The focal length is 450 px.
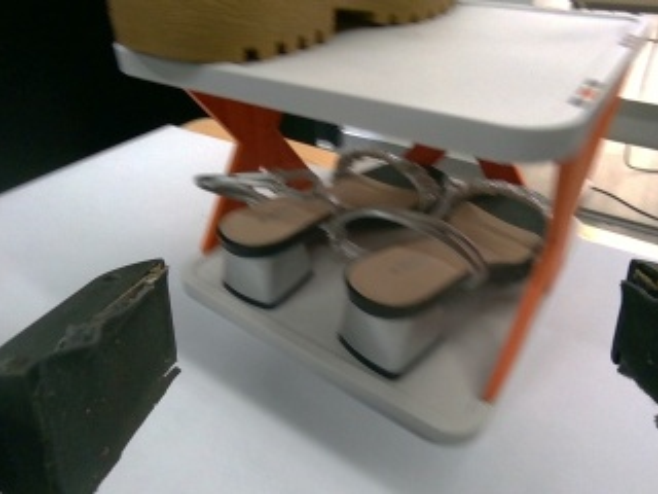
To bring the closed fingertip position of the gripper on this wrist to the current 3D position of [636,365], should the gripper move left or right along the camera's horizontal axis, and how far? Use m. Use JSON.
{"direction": "right", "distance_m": 0.042}

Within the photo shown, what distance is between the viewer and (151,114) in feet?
4.48

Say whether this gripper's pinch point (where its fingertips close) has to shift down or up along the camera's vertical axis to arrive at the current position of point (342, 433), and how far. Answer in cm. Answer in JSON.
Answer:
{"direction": "down", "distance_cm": 9.5}

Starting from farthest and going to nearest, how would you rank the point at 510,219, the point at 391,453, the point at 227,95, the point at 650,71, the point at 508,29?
the point at 650,71, the point at 510,219, the point at 508,29, the point at 391,453, the point at 227,95

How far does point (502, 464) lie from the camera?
0.22 metres

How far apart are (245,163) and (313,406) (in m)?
0.19

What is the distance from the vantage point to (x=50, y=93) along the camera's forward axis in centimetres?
105.0

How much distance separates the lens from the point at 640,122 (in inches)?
55.11

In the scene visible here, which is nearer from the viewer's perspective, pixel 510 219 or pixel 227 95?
pixel 227 95

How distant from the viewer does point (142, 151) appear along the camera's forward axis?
541mm

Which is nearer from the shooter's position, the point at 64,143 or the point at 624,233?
the point at 64,143

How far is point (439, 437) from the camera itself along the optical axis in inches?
9.08

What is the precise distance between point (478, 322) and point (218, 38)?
0.22 metres

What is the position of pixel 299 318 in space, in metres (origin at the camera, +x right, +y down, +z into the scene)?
(-0.020, 0.048, 0.302)

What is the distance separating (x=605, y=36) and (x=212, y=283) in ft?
0.95

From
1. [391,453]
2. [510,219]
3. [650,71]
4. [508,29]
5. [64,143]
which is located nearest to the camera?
[391,453]

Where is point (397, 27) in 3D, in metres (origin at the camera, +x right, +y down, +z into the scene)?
(0.045, -0.142, 0.287)

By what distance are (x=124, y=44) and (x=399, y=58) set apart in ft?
0.42

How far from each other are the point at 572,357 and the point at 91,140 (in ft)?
4.05

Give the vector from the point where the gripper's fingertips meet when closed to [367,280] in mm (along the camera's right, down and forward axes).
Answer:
(6, 12, 135)

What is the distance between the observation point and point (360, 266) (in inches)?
10.20

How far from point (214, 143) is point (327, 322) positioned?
13.62 inches

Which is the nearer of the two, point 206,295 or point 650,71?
point 206,295

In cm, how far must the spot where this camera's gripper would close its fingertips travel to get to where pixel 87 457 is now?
7.2

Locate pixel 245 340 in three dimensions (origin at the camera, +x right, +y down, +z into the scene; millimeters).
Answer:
(-54, 62, 298)

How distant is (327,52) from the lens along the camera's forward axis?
0.23 meters

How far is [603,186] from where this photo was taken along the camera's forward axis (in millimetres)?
1713
